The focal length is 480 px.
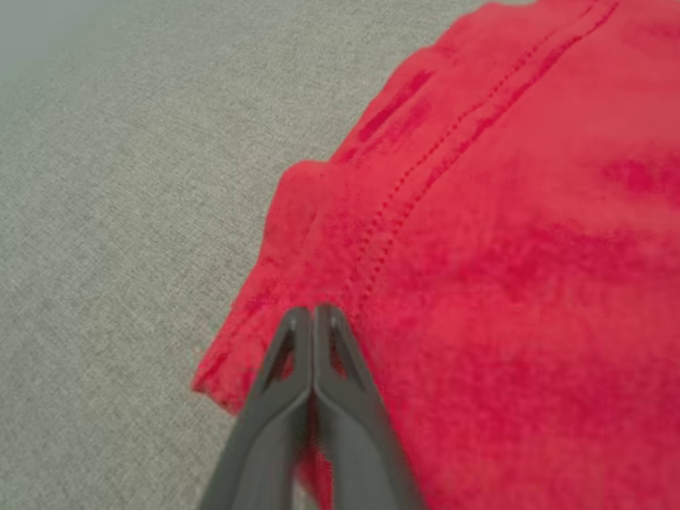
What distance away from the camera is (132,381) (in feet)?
0.482

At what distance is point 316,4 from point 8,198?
197 mm

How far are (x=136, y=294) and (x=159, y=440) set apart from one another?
0.188 feet

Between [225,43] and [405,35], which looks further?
[225,43]

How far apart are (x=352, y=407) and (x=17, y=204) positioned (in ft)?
0.753

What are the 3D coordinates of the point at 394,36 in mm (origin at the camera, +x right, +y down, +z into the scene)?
(25, -101, 230)

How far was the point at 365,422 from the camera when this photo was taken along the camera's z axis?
7.1cm

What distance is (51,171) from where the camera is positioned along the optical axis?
0.236 meters

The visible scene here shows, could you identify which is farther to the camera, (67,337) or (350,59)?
(350,59)

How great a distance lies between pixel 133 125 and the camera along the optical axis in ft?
0.785

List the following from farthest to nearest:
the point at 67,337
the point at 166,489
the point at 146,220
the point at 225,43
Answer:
the point at 225,43
the point at 146,220
the point at 67,337
the point at 166,489

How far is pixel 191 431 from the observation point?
0.132 meters

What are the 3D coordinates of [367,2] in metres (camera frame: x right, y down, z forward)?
(0.015, -0.132, 0.259)

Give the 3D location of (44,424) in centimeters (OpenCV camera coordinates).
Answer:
(-9.8, 5.7, 14.8)

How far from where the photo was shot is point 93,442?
139 mm

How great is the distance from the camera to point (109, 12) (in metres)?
0.369

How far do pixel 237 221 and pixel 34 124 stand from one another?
18.9 cm

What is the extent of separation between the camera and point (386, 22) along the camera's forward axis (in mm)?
240

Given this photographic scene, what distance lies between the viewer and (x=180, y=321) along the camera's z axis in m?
0.156

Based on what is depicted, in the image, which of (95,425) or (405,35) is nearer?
(95,425)

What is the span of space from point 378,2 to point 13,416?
252 mm

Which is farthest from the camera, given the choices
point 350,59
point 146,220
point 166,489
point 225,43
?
point 225,43

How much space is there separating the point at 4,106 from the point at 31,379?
24.1cm
